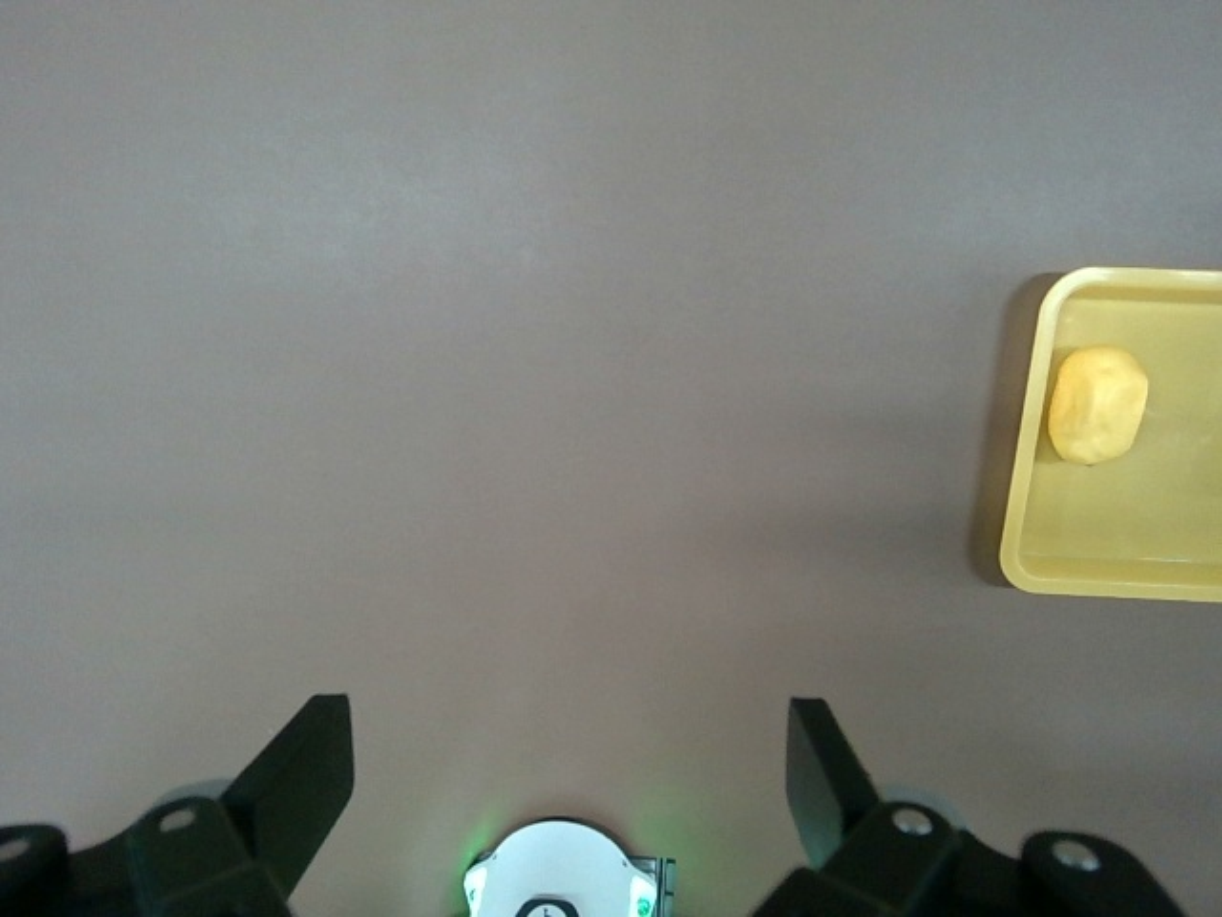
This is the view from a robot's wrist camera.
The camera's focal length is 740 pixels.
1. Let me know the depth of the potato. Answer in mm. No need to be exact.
546
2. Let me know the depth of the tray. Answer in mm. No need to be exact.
618
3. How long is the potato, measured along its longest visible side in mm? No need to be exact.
88
